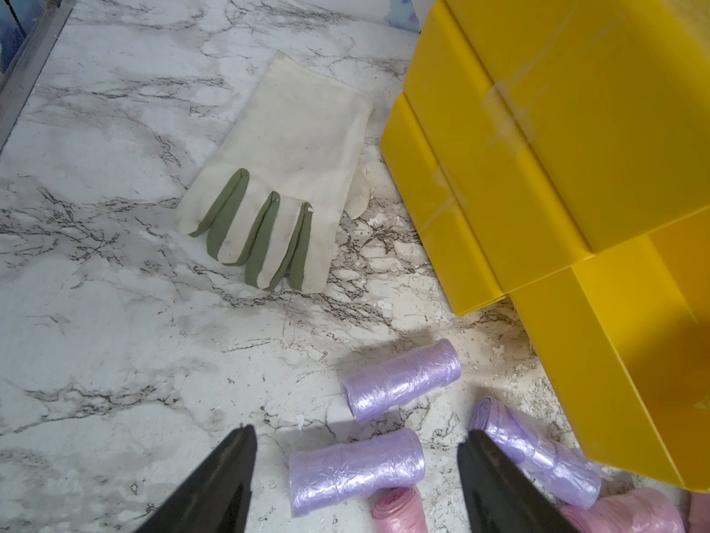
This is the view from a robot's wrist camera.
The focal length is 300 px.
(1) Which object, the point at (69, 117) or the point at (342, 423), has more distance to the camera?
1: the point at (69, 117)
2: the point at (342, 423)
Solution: 1
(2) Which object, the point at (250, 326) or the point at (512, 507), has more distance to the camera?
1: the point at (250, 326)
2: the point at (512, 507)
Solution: 1
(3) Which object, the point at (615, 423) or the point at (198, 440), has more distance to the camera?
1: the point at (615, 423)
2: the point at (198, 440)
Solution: 2
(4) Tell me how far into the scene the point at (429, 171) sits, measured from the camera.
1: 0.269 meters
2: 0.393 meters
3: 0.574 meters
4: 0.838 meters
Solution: 1
